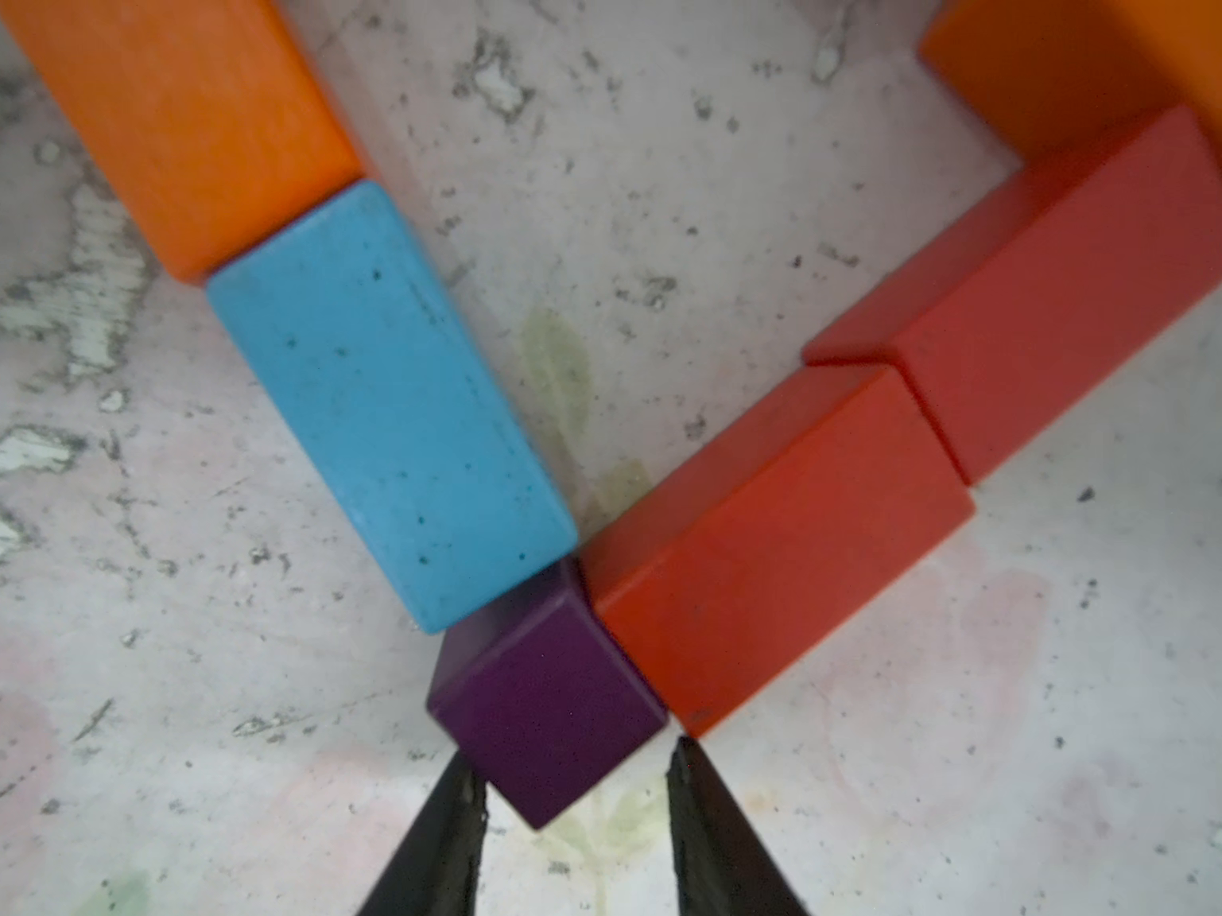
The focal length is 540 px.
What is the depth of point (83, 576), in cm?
10.4
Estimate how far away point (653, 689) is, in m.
0.086
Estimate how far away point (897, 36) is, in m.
0.103
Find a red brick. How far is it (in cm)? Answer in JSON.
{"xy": [782, 538], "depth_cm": 8.5}
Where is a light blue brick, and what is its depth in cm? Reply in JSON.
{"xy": [385, 395], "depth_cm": 7.7}
